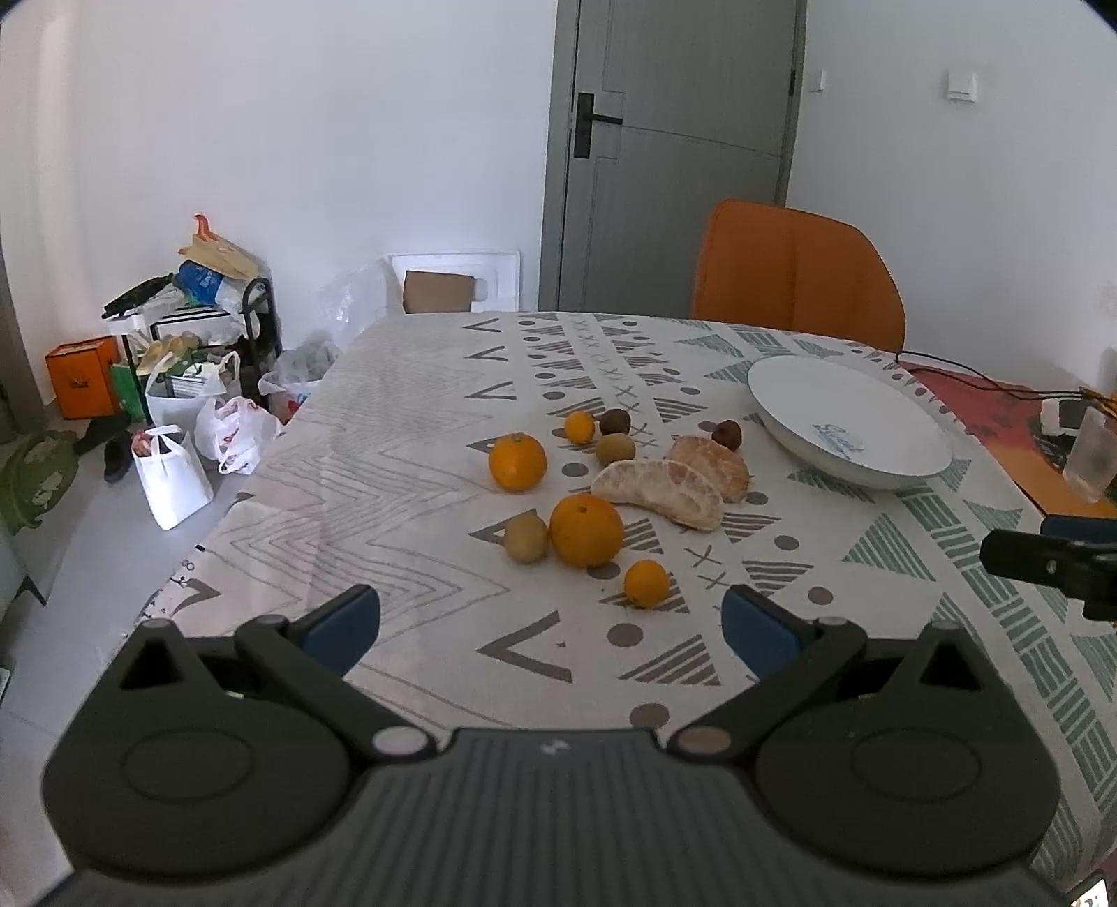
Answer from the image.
closer to camera (the patterned white tabletop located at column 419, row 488 vs the large orange located at column 586, row 529) - The large orange.
the large orange located at column 586, row 529 width, estimated - 4.2 centimeters.
the small round tangerine located at column 646, row 582 width across - 2.6 centimeters.
nearer item, the dark red round fruit vs the small round tangerine located at column 646, row 582 - The small round tangerine.
estimated width of the medium orange located at column 516, row 462 - 3.8 centimeters.
the brownish-green kiwi width (real) - 2.8 centimeters.
